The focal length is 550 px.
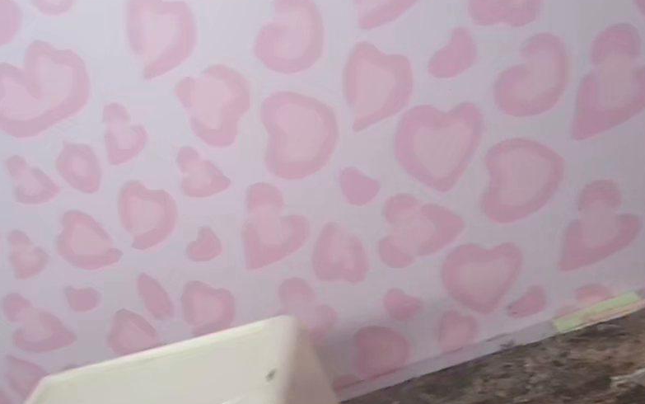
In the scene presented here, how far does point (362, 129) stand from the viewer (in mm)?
493

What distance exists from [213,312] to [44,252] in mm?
180

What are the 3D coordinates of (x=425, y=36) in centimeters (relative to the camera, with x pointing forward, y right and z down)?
(46.9, 7.8, -11.9)

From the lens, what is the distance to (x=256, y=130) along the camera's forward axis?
0.491m

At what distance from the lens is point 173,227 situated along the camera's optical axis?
520 millimetres

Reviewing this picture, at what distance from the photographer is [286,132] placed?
492 mm

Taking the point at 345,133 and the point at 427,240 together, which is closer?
the point at 345,133

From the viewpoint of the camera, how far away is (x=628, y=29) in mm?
471

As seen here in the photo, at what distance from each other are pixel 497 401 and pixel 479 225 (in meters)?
0.146

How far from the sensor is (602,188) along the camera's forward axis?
51.8cm

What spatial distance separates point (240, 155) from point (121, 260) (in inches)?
6.34

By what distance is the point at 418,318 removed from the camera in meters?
0.561

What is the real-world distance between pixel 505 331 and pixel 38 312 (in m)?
0.482

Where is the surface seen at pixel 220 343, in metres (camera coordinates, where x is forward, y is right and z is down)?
(0.290, -0.056, 0.072)

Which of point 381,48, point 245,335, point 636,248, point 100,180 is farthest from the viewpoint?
point 636,248

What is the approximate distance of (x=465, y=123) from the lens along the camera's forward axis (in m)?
0.494

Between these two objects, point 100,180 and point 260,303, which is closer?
point 100,180

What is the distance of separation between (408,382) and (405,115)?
23.4 centimetres

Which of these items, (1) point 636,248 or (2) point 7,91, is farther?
(1) point 636,248

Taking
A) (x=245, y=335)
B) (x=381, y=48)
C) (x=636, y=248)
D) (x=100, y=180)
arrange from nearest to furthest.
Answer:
(x=245, y=335)
(x=381, y=48)
(x=100, y=180)
(x=636, y=248)

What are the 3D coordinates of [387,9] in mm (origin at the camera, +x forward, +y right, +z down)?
(461, 47, -137)

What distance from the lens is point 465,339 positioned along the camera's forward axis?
57.1cm

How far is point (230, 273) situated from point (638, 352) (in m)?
0.356
